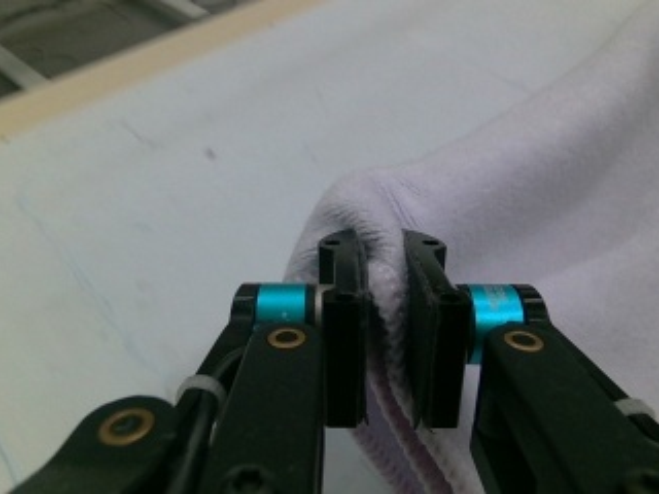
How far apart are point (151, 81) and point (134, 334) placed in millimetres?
189

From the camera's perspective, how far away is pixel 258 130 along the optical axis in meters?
0.27

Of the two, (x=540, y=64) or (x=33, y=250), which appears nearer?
(x=33, y=250)

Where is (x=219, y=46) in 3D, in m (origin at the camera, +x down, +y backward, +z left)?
(-0.147, -0.326, 0.080)

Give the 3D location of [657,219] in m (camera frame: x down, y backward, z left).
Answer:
(-0.013, -0.213, -0.159)

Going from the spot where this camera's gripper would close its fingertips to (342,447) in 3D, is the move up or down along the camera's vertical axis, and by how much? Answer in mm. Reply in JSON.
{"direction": "down", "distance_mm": 64}

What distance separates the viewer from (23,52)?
59.05 inches

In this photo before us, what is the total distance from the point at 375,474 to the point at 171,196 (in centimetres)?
16.5

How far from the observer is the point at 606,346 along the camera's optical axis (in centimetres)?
17.7

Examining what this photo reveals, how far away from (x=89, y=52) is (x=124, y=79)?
1474 millimetres

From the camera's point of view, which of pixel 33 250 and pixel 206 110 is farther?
pixel 206 110

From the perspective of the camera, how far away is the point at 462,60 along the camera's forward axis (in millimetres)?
312

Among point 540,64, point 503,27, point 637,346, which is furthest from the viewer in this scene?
point 503,27

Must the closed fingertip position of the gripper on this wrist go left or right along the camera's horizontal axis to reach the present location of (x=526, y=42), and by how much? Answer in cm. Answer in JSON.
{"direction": "right", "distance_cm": 13.5}

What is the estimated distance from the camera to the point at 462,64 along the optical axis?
0.31 meters

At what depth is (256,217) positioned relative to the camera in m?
0.23

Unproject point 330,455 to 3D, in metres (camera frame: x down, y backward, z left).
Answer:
(0.074, -0.158, 0.000)

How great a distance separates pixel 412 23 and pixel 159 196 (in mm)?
243

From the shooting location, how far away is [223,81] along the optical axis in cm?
29.8

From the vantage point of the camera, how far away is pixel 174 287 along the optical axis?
0.20 metres

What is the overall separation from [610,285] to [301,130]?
0.589 ft

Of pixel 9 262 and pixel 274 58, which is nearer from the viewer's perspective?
pixel 9 262

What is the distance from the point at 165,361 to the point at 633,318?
0.19 meters

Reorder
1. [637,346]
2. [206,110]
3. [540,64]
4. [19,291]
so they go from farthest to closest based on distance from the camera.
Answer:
[540,64]
[206,110]
[19,291]
[637,346]

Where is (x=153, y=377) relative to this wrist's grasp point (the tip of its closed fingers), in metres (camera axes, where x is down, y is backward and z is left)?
(0.044, -0.062, 0.080)

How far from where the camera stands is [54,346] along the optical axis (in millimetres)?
183

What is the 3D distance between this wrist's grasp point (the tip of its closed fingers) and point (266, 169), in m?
0.15
